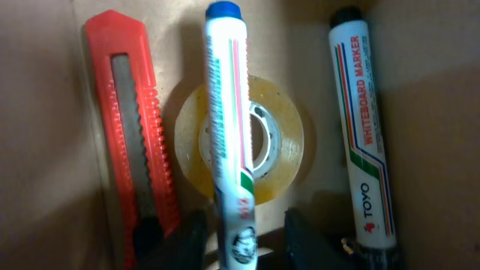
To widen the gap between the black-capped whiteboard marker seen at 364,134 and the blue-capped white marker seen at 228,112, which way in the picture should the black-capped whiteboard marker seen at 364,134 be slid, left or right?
Right.
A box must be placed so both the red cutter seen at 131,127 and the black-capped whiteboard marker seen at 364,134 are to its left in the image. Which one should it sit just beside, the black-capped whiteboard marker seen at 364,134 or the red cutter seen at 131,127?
The black-capped whiteboard marker.
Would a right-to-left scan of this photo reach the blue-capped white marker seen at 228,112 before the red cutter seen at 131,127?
Yes.
